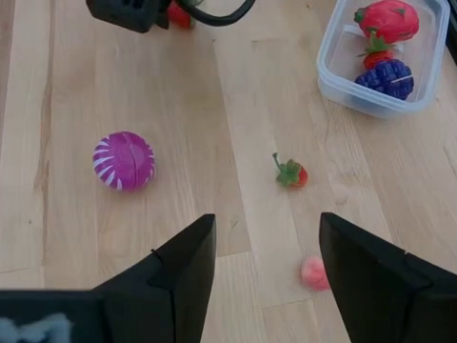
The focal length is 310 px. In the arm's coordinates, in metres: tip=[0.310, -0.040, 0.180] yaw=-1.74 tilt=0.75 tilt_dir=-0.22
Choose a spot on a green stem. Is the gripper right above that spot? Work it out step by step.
Green stem: pixel (290, 173)
Where the gripper would land: (241, 271)
Offset right in the picture ≈ 0.049 m
Offset up in the picture ≈ 0.093 m
Picture right, in the arm's axes = (cos(yaw), sin(yaw)) = (cos(-1.74), sin(-1.74)) = (-0.168, -0.986)
Picture up, in the arm's axes = (-sin(yaw), cos(yaw)) = (0.986, -0.168)
Move = offset right × picture right + offset up × picture up = 0.049 × (-0.168, -0.986) + 0.093 × (0.986, -0.168) = (0.083, -0.064) m
Goal = tip + move = (0.310, -0.040) + (0.083, -0.064) = (0.393, -0.104) m
Distance to move = √(0.083² + (-0.064)²) = 0.105 m
Lined up (within 0.02 m)? 0.105 ≥ 0.02, so no
